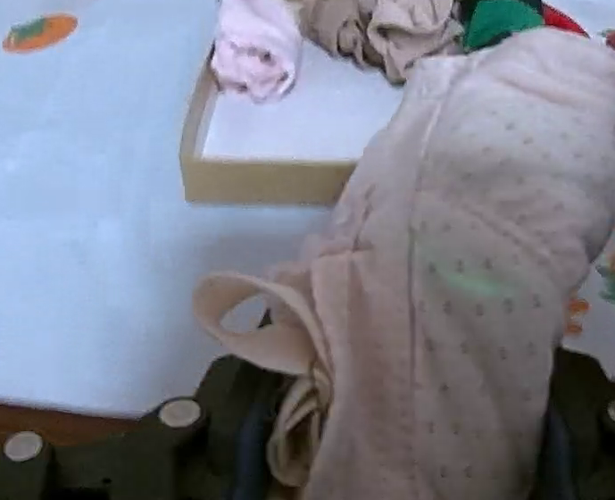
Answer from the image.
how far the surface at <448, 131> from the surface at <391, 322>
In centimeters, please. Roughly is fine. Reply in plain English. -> My estimate is 4cm.
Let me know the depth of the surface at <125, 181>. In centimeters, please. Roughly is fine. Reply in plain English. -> It's 31cm away.
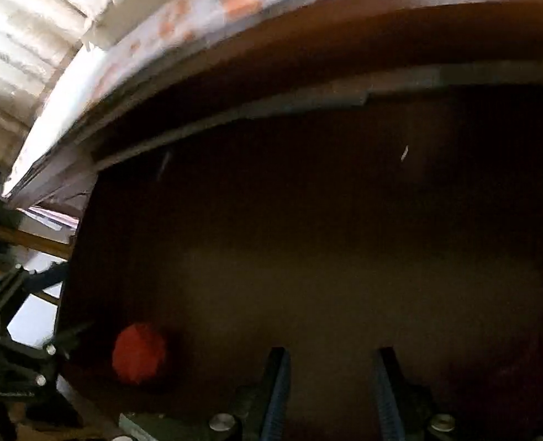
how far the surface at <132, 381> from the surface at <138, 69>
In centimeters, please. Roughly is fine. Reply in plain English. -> My estimate is 26cm.
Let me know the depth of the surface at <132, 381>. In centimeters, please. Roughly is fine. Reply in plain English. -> It's 27cm away.
